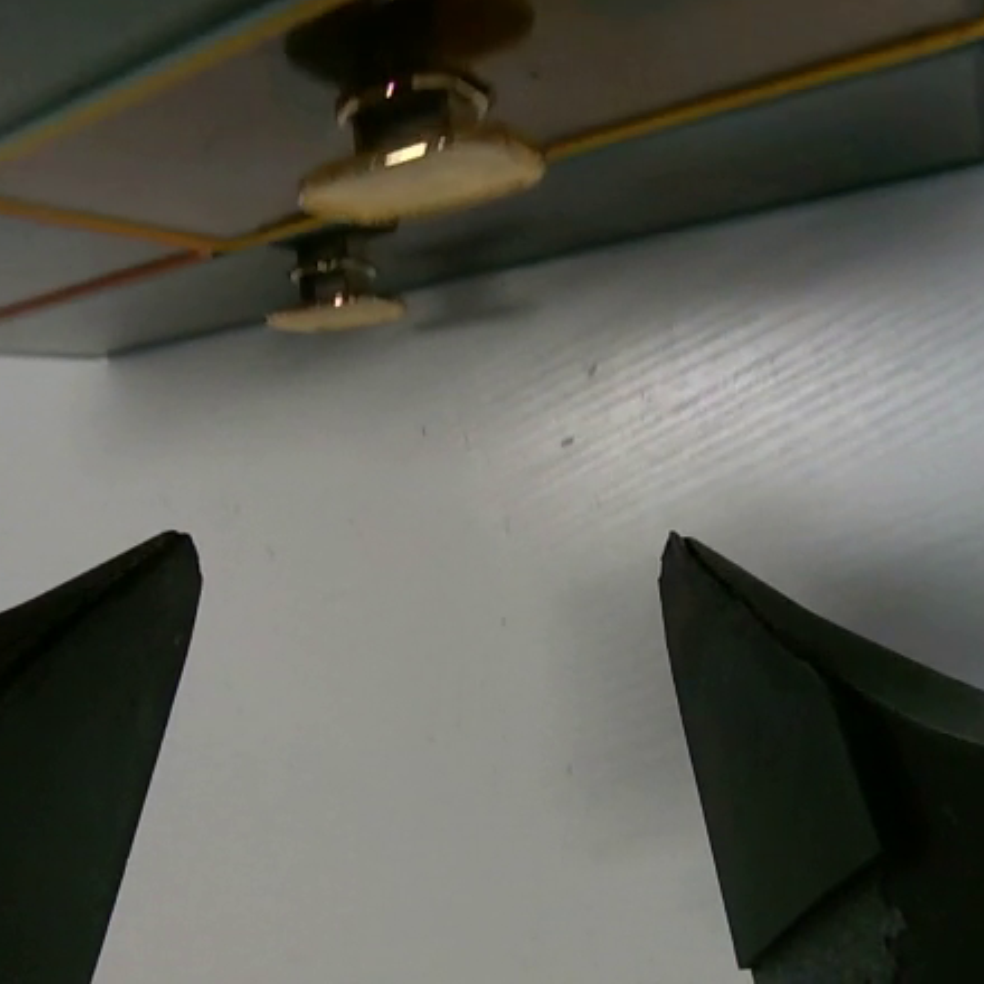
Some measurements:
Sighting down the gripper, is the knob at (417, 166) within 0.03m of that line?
No.
